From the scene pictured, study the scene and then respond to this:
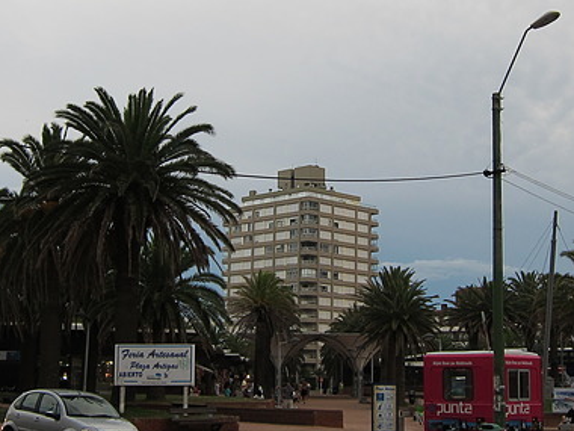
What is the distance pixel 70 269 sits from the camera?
33531 millimetres

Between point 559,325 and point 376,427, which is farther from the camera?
point 559,325

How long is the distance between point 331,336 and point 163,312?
2965 cm

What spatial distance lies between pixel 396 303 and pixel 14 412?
1657 inches

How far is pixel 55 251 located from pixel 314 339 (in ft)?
146

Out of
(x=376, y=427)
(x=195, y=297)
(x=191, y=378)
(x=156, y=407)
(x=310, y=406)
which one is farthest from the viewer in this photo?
(x=310, y=406)

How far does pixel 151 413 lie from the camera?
35.3 meters

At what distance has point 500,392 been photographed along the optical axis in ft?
69.5

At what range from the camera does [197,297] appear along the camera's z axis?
163ft

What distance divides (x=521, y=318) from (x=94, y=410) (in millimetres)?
56092

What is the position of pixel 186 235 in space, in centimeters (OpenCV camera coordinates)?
(-363, 71, 3403)

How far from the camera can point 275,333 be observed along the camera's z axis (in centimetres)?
6209

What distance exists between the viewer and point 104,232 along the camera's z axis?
32.1m

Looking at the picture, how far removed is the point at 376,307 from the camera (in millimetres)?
63361

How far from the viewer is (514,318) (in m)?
72.7

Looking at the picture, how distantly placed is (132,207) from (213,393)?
41.6 meters

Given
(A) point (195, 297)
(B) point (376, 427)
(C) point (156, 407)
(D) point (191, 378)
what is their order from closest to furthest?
1. (B) point (376, 427)
2. (D) point (191, 378)
3. (C) point (156, 407)
4. (A) point (195, 297)

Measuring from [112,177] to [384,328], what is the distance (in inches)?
1296

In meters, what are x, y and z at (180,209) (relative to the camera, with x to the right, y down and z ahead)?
(-3.82, -0.22, 33.72)

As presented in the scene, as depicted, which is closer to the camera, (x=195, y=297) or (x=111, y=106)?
(x=111, y=106)

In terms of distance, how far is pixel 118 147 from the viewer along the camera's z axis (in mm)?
33830

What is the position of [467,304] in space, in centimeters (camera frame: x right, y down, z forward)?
(1359, 670, 7066)

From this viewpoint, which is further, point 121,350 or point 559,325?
point 559,325
